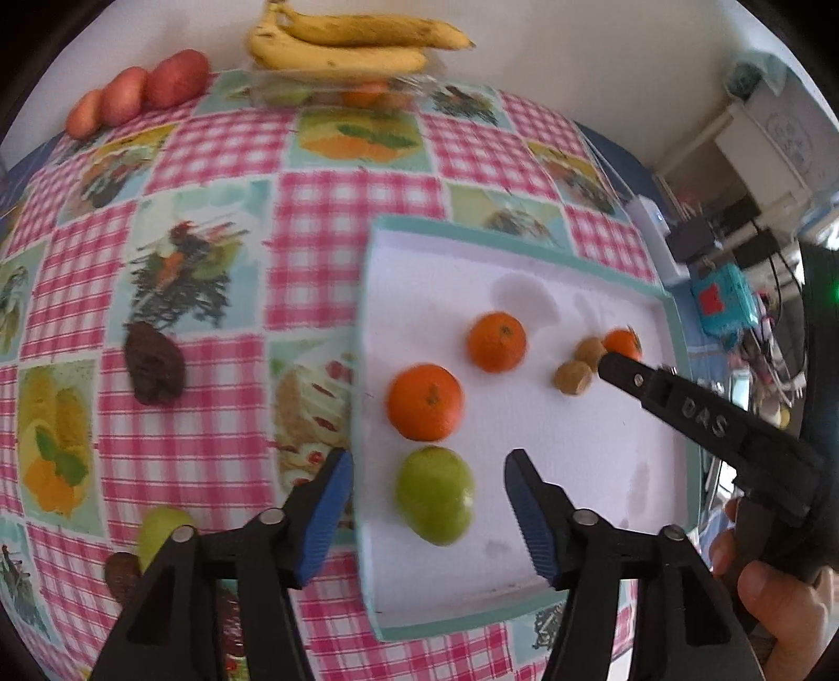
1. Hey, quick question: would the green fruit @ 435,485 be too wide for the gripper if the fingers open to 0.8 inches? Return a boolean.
True
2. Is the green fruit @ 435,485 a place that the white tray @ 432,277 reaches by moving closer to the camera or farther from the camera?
Closer.
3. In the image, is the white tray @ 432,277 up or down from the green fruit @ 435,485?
Up.
